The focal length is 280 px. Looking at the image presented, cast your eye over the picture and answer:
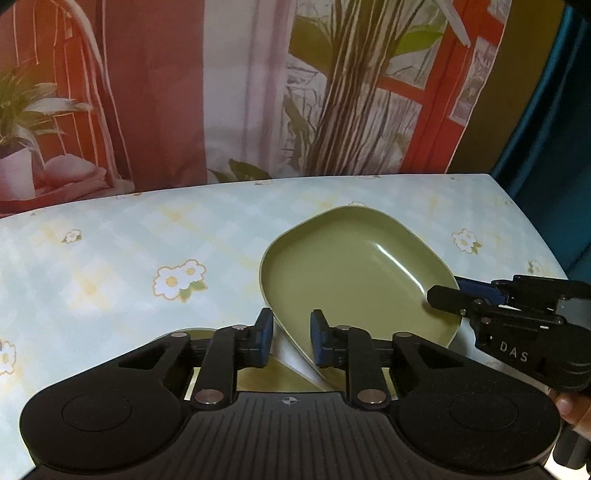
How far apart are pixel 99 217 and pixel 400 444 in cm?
31.8

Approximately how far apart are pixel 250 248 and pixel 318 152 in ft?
0.656

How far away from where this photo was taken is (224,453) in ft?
0.136

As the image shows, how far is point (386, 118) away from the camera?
1.081 ft

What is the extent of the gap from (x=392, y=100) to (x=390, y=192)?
128 millimetres

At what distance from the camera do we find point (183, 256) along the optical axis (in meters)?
0.231

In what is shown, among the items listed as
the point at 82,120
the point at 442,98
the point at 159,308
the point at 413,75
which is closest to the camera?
the point at 159,308

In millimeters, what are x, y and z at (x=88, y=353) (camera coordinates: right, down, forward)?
(-155, 82, 160)

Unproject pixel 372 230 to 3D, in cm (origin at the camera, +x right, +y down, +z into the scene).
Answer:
(7.6, -1.6, 24.2)

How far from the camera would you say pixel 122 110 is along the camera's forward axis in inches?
10.18

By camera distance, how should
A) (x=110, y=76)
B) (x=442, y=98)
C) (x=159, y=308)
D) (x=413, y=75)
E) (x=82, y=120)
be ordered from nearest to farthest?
(x=159, y=308), (x=110, y=76), (x=82, y=120), (x=413, y=75), (x=442, y=98)

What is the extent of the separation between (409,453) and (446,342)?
0.172m

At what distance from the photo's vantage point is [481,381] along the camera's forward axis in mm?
55

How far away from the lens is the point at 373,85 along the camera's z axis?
0.292m

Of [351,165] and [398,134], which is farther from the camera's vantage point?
[351,165]

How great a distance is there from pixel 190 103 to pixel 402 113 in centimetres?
27.8

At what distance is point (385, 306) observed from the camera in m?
0.208

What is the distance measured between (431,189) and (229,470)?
1.313 ft

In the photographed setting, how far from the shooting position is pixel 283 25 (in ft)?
0.729

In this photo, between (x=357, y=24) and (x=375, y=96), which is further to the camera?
(x=375, y=96)

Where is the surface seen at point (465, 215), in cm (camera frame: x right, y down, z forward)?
(24.4, -4.6, 32.1)

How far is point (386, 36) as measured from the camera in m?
0.237

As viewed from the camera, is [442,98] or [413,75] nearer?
[413,75]
